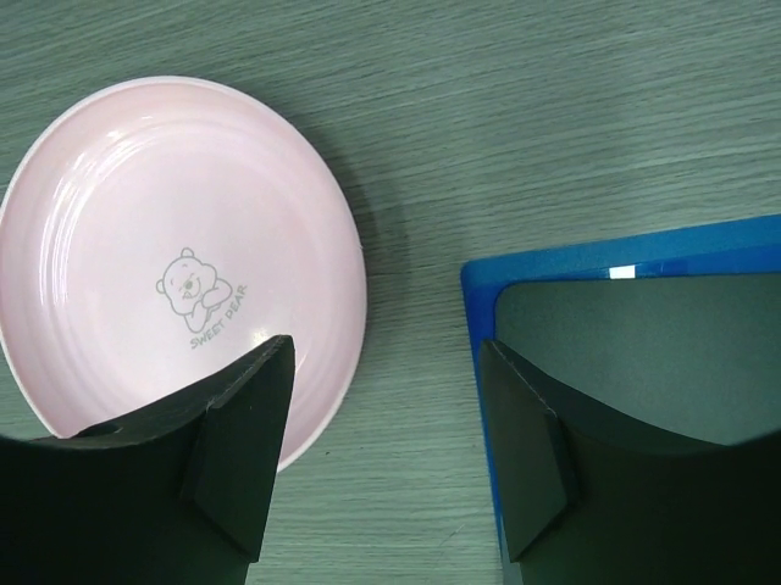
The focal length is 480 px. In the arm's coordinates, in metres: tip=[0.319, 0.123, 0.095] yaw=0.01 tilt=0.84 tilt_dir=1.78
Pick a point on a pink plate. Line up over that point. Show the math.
Pink plate: at (177, 230)
Going straight down, the gripper lands at: (423, 321)
Offset right in the image ≈ -0.127 m
Offset up in the image ≈ 0.044 m
Image right, in the arm's axes = (cos(yaw), sin(yaw)) = (cos(0.01), sin(0.01)) = (1.000, 0.010)
Image up, in the arm's axes = (-sin(yaw), cos(yaw)) = (-0.010, 1.000)
Move = offset right · image right + offset up · image up = -0.127 · (1.000, 0.010) + 0.044 · (-0.010, 1.000) = (-0.127, 0.043) m
Goal = tip + move = (0.319, 0.123) + (-0.127, 0.043) = (0.192, 0.166) m
Length of the move = √((-0.127)² + 0.043²) = 0.134 m
Lined up to begin with (within 0.02 m)? 0.134 ≥ 0.02, so no
